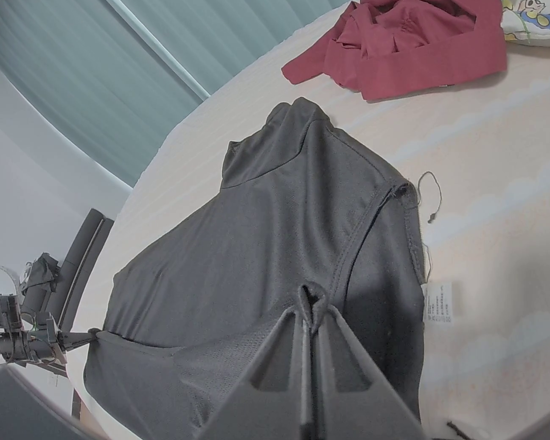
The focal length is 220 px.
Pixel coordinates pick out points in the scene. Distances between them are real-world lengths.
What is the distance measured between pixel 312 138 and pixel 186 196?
1.019 feet

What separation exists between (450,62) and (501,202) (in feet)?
0.436

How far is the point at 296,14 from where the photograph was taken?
0.979 metres

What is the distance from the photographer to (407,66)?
153 mm

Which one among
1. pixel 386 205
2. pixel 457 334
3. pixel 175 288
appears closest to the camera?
pixel 457 334

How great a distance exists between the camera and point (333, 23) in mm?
525

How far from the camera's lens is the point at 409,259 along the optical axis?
11.6 cm

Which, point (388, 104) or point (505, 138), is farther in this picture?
point (388, 104)

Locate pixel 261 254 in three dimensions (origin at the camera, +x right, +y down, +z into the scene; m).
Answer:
(-0.012, 0.031, 0.199)

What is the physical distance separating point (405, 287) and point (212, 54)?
1.671 metres

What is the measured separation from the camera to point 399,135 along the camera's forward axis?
169 millimetres

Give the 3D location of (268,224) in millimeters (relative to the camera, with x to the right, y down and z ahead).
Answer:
(-6, 4, 213)

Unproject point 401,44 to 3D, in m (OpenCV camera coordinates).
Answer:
(0.142, -0.201, 0.178)

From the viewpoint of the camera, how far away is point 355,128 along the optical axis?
21.2 cm

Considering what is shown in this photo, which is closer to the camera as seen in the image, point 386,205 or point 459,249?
point 459,249

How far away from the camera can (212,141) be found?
0.532 meters

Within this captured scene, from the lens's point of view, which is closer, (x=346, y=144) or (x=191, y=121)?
(x=346, y=144)

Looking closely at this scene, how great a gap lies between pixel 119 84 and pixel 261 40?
1.222 m

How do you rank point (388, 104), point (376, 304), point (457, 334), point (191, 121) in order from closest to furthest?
point (457, 334), point (376, 304), point (388, 104), point (191, 121)

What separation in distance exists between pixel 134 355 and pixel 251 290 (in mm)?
193

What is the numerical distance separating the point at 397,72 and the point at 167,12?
1647mm

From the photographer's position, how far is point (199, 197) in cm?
38.4

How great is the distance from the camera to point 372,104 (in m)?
0.213
